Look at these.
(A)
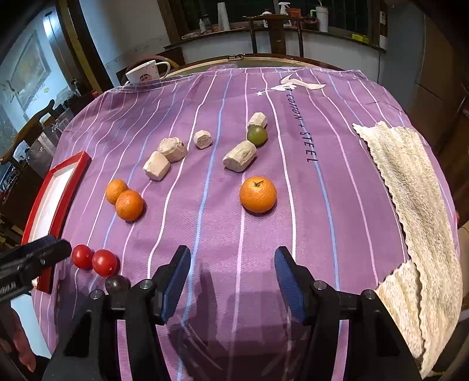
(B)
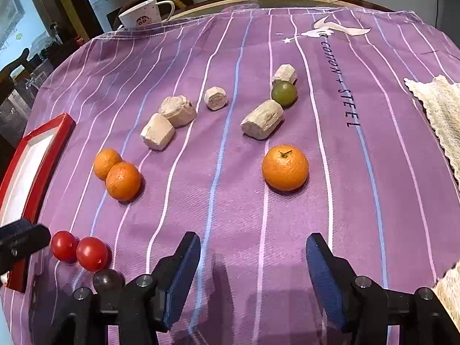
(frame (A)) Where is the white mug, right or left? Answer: left
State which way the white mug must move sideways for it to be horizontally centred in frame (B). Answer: right
